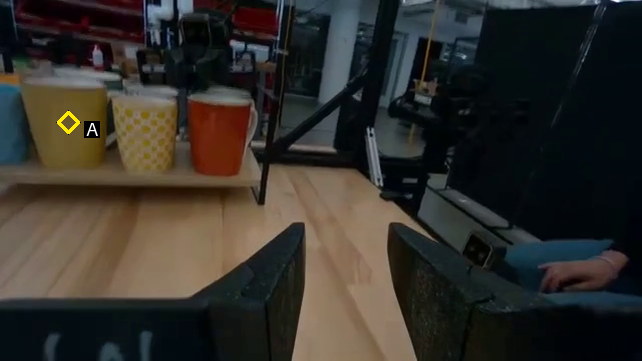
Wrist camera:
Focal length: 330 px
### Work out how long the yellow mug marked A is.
approximately 12.5cm

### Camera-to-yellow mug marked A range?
approximately 43.7cm

